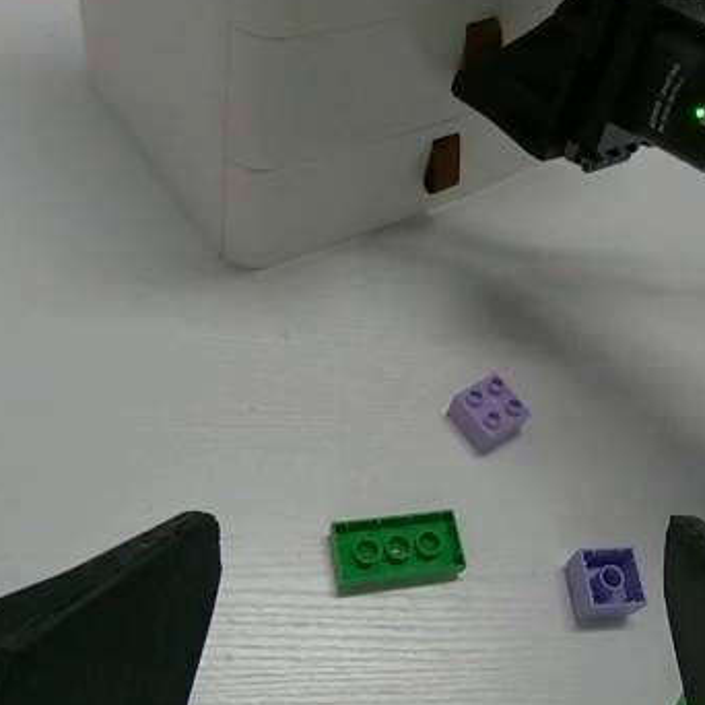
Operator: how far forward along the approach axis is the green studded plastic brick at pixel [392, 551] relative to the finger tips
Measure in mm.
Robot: 132 mm
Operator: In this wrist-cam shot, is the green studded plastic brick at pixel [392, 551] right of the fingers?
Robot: No
